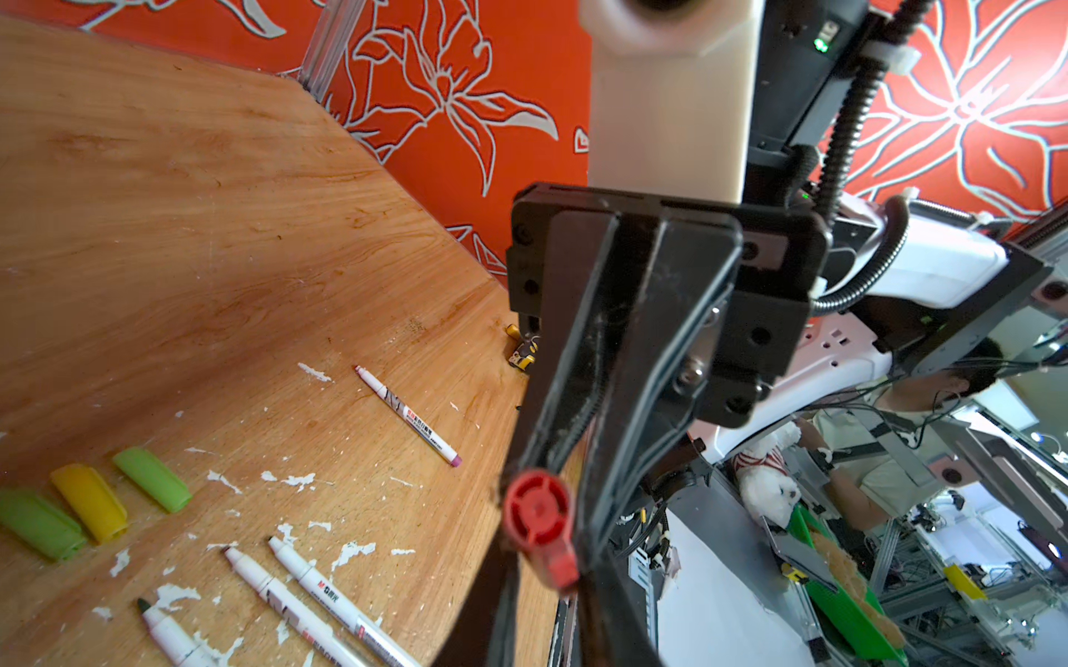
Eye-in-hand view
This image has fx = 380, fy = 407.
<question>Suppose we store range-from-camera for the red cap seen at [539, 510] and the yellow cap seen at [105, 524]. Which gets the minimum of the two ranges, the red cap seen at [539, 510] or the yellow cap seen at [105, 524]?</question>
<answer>The red cap</answer>
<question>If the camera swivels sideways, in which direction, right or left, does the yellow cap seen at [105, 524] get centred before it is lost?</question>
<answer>Left</answer>
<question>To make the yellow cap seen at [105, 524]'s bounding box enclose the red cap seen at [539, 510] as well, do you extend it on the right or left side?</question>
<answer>Right</answer>
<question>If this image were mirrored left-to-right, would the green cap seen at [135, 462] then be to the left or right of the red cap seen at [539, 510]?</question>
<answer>Right</answer>
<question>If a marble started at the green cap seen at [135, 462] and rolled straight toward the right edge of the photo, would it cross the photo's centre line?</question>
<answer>Yes</answer>
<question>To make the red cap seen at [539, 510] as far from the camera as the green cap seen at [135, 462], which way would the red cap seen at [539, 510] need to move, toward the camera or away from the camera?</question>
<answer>Away from the camera</answer>
